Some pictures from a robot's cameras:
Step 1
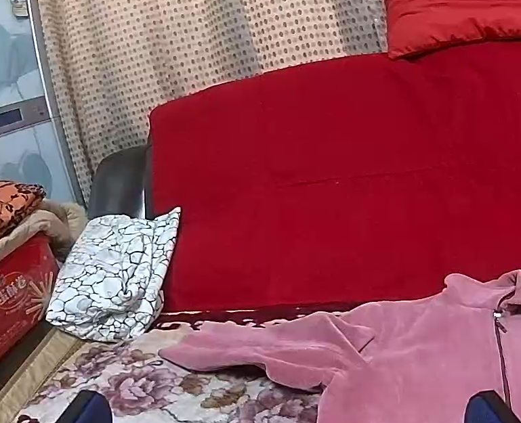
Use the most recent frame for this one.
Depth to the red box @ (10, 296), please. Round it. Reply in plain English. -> Somewhere near 0.71 meters.
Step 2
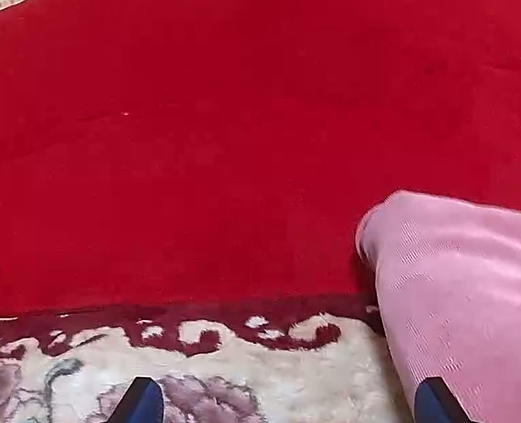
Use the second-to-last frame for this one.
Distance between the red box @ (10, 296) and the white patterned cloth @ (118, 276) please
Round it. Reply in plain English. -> Approximately 0.23 meters.
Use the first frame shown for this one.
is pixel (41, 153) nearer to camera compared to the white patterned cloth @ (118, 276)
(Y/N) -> N.
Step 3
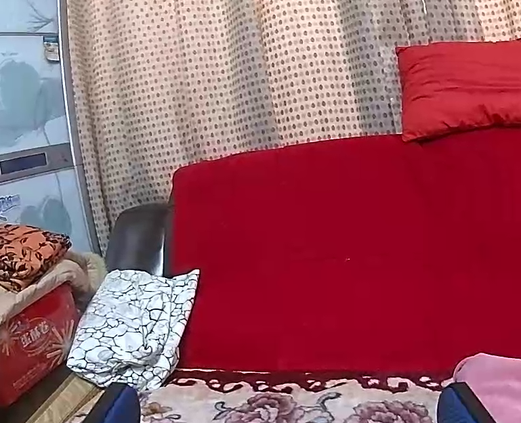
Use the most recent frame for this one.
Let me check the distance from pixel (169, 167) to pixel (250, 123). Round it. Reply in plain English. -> I get 0.30 meters.
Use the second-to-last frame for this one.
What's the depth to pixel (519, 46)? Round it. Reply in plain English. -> Approximately 0.44 meters.
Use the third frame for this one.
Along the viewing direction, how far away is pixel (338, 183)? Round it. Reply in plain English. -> Maybe 0.94 meters.
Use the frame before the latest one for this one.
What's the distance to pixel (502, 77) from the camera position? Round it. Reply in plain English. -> Its depth is about 0.44 meters.
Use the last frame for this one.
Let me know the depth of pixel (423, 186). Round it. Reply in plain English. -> Maybe 0.86 meters.
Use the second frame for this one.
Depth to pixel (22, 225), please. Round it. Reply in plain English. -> I'd estimate 0.48 meters.
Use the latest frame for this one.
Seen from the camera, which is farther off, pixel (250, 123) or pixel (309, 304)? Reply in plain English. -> Pixel (250, 123) is more distant.
